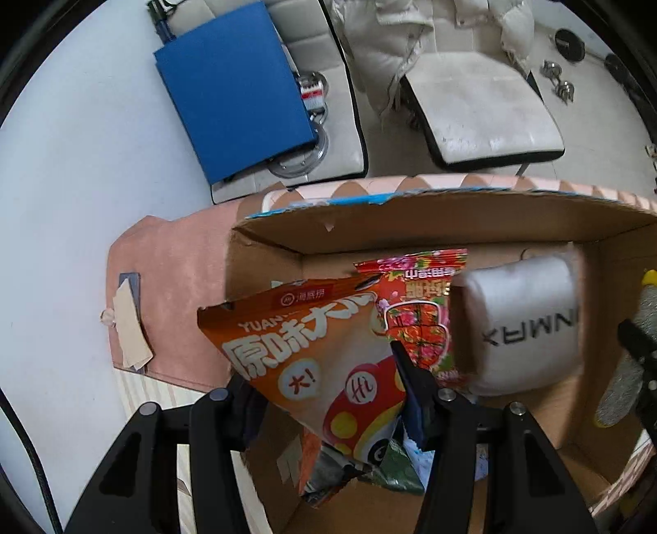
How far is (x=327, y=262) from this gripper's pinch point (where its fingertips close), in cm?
8.3

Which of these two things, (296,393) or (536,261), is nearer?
(296,393)

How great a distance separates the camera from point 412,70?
18.35 inches

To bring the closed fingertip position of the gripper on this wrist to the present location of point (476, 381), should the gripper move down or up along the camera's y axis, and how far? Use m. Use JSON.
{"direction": "down", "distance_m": 0.035}

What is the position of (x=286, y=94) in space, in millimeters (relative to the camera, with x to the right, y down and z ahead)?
(-96, -406, 439)

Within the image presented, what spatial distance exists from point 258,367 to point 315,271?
0.135 metres

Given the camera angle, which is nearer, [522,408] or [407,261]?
[522,408]

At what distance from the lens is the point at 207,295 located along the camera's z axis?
24.6cm

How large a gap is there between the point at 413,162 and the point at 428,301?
0.769 meters

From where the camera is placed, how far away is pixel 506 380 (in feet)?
0.417

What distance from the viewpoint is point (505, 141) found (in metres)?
0.419

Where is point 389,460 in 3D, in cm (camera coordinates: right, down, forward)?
(4.2, 12.9, 14.3)

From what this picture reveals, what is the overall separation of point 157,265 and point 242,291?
21.4cm

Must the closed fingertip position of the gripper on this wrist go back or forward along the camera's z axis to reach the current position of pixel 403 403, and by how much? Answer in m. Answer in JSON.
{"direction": "back", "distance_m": 0.043}

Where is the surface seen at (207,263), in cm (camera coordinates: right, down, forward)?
(-13.2, -1.7, 24.7)

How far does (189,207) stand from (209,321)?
1.939ft

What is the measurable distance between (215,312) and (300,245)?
0.105 m

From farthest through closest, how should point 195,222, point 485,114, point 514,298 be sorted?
point 485,114
point 195,222
point 514,298

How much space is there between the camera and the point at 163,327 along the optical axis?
0.872ft

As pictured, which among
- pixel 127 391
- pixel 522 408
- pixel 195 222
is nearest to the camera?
pixel 522 408

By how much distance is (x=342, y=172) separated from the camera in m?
0.515

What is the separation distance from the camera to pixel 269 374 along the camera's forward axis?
0.241ft

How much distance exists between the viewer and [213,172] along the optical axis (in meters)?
0.545

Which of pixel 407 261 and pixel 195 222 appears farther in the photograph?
pixel 195 222

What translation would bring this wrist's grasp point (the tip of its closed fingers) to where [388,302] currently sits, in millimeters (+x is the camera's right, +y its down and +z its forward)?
(37, -20, 26)

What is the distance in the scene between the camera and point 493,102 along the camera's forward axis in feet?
1.368

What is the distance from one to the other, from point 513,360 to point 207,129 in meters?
0.677
